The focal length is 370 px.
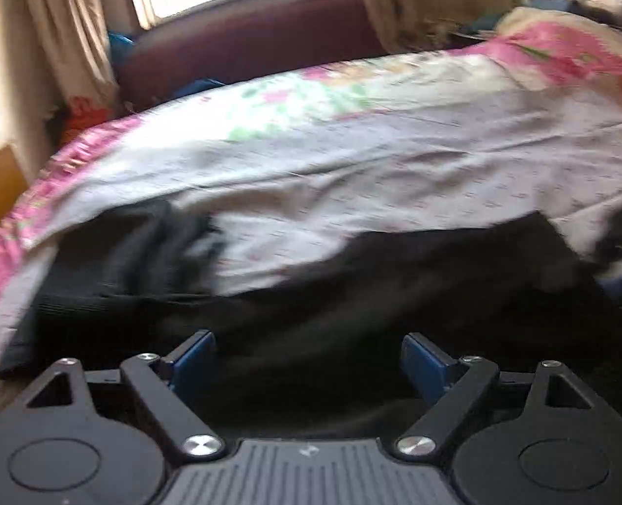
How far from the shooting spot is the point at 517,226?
0.842 feet

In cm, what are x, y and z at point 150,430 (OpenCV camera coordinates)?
(-3.6, 4.0, 7.0)

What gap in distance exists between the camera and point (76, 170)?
0.843 m

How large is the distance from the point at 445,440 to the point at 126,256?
31.1cm

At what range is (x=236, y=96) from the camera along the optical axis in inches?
39.42

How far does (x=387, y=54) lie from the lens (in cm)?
188.5

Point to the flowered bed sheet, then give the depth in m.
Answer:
(354, 166), 0.466 m

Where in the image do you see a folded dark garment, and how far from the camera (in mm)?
[128, 249], 312 mm

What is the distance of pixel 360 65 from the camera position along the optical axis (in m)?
1.035

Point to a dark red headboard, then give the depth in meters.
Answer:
(256, 44), 1.867 meters

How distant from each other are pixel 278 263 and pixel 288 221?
0.084 m

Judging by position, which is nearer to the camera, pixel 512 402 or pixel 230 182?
pixel 512 402

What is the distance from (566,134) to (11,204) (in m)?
1.738

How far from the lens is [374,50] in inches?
74.48

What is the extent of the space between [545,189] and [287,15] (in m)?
1.983

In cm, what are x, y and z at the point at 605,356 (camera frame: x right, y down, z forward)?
(17.1, 6.0, 15.5)

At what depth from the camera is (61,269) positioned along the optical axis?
36.2 cm

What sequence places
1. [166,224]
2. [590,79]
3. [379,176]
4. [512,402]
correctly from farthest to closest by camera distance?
1. [590,79]
2. [379,176]
3. [166,224]
4. [512,402]

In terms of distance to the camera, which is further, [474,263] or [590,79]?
[590,79]

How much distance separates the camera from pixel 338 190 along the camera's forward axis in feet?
1.415
